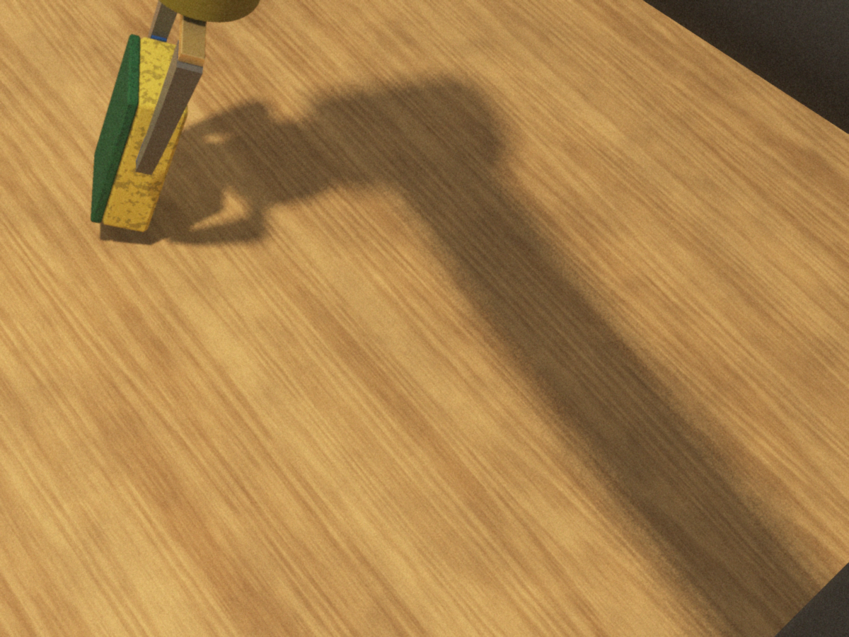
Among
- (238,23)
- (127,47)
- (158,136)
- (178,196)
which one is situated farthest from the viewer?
(238,23)

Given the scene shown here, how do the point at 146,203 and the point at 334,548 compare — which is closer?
the point at 334,548

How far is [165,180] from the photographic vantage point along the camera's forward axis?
804 millimetres

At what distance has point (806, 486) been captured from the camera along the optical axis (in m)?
0.75

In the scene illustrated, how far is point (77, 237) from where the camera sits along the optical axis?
75.9 cm

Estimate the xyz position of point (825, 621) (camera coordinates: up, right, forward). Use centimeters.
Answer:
(-6.4, 8.5, 27.3)

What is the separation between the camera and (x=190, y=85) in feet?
2.05

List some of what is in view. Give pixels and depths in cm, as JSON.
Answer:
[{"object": "sponge", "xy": [126, 136], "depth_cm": 69.6}]

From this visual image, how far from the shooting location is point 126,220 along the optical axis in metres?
0.74

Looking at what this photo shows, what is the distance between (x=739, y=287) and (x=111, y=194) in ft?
1.33

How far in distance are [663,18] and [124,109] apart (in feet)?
1.69

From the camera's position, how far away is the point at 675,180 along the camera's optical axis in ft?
2.98

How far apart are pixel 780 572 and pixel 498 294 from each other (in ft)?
0.76

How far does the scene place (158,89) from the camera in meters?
0.69

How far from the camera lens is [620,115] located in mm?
943

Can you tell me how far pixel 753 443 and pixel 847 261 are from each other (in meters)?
0.19

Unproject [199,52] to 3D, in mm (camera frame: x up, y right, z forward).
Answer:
(127, -107, 617)

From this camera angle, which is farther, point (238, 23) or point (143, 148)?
point (238, 23)
